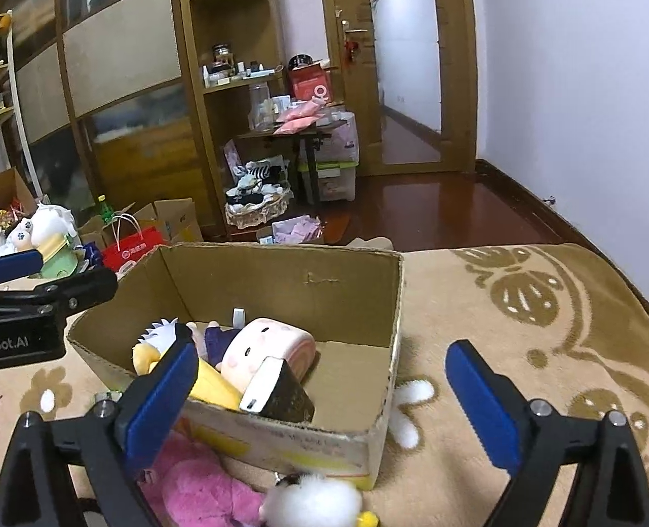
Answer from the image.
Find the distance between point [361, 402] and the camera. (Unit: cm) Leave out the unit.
24.2

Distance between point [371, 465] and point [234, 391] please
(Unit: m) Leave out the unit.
0.103

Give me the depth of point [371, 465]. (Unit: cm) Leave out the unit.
14.5

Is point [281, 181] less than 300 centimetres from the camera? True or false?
true

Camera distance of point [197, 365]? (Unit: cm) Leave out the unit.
10.3

